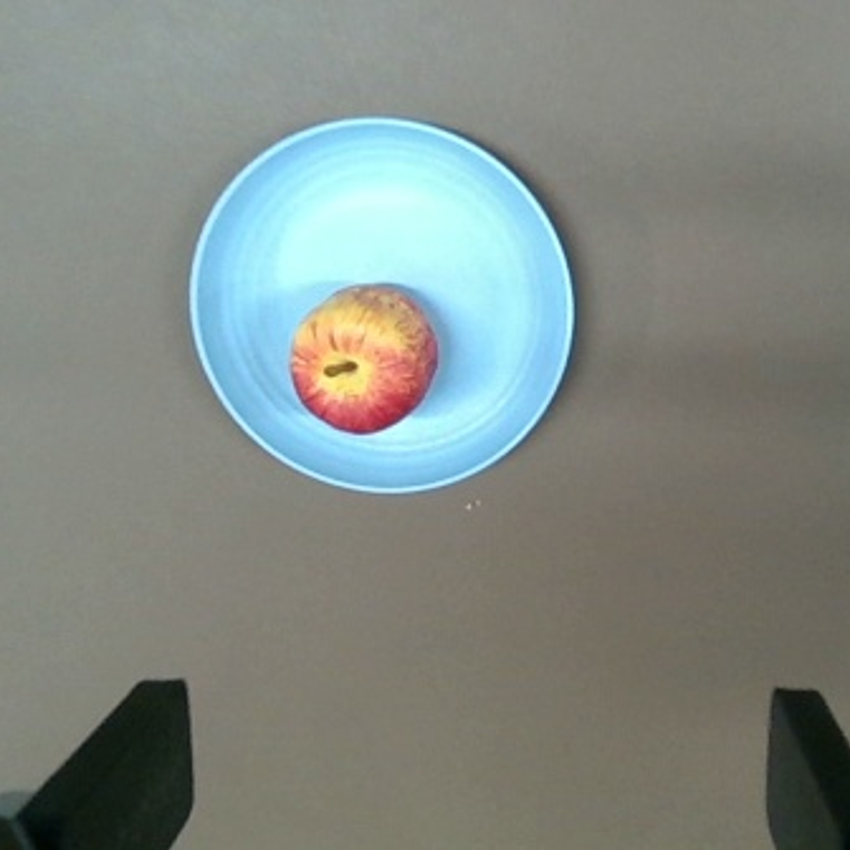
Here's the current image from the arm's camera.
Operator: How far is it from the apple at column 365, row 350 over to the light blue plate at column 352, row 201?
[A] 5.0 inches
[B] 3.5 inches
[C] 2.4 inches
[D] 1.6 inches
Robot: B
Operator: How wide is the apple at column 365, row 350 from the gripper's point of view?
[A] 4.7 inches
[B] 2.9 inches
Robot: B
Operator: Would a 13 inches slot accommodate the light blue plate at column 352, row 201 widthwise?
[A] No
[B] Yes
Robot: B
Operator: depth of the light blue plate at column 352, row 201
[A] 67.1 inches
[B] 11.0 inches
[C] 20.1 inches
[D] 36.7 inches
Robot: C
